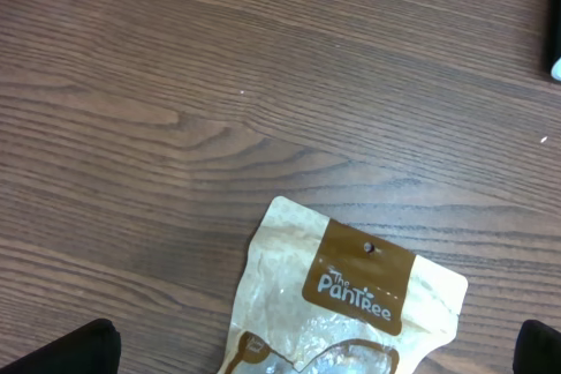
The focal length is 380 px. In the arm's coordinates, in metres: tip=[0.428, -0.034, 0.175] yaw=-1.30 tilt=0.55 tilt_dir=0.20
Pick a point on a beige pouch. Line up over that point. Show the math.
Beige pouch: at (348, 305)
Where the gripper would land: (300, 280)
Gap right in the image ≈ 0.032 m
Gap up in the image ≈ -0.015 m
Image right, in the arm's axes = (cos(yaw), sin(yaw)) = (cos(-1.30), sin(-1.30)) = (0.267, -0.964)
Image up, in the arm's axes = (-sin(yaw), cos(yaw)) = (0.964, 0.267)
Move = gap right × image right + gap up × image up = 0.032 × (0.267, -0.964) + (-0.015) × (0.964, 0.267) = (-0.006, -0.035) m
Target = tip + move = (0.428, -0.034) + (-0.006, -0.035) = (0.422, -0.069) m
Length of the move = √((-0.006)² + (-0.035)²) = 0.036 m
Lined up to begin with (within 0.02 m)? 0.036 ≥ 0.02, so no
